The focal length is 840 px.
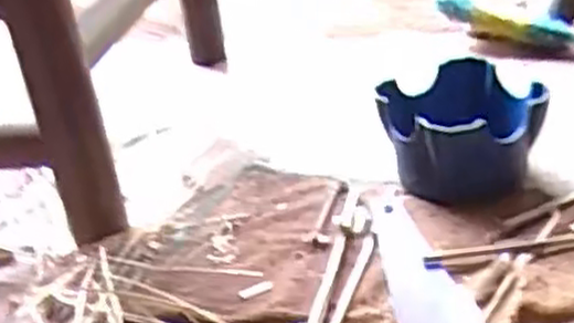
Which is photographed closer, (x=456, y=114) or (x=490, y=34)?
(x=456, y=114)

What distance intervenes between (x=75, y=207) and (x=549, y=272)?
587 millimetres

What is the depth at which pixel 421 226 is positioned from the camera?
1.036 meters

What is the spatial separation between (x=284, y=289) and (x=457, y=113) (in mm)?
317

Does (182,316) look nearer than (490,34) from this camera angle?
Yes

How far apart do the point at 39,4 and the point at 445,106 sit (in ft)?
1.619

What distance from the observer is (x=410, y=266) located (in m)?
0.959

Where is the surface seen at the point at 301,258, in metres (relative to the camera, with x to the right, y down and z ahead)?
(0.018, 0.115, 1.003)

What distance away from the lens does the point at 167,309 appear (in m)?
0.916

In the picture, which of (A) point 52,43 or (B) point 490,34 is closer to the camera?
(A) point 52,43

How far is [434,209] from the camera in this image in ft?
3.484

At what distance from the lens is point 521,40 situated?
1.433m

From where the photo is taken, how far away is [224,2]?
2.323m

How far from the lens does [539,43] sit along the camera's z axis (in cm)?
140.2

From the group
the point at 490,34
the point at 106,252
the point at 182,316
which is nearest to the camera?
the point at 182,316

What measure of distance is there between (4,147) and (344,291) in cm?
42.3

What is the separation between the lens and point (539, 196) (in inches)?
41.57

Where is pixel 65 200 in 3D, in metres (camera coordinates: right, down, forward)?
(-0.274, 0.050, 1.102)

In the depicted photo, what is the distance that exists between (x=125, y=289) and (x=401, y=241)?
321mm

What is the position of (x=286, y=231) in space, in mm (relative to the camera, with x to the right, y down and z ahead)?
(0, 88, 1055)

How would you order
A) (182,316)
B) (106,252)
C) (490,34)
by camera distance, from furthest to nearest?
(490,34) > (106,252) > (182,316)

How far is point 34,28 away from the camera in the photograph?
0.960 m

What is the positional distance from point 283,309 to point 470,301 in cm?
20.2
